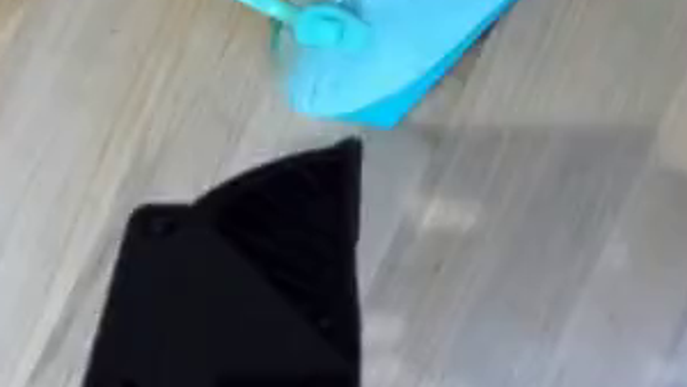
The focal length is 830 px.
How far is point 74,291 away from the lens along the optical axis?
0.441 meters

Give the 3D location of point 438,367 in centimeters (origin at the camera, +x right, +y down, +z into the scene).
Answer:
(4.6, 8.4, 41.0)

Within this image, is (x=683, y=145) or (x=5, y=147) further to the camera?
(x=5, y=147)

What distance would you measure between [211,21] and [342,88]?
99mm

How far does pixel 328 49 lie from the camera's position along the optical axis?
0.345m

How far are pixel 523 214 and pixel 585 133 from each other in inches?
1.92

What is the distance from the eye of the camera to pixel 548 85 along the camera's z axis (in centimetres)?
40.1

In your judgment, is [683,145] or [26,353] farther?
[26,353]

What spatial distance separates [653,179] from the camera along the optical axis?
39.3 centimetres

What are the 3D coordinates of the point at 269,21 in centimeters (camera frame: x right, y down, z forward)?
(-3.8, -8.8, 42.4)

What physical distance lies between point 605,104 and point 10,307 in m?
0.321

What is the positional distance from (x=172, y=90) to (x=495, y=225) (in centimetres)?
17.9

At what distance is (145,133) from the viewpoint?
17.12 inches

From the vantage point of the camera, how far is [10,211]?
447 mm

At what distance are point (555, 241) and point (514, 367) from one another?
6.3 cm

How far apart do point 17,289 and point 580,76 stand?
30.8 centimetres

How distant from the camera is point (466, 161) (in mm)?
408

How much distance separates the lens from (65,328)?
0.442 metres

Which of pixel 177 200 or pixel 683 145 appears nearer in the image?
pixel 683 145

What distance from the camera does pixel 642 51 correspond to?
39.4 centimetres

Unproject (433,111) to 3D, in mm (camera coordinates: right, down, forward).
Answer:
(45, -41, 410)
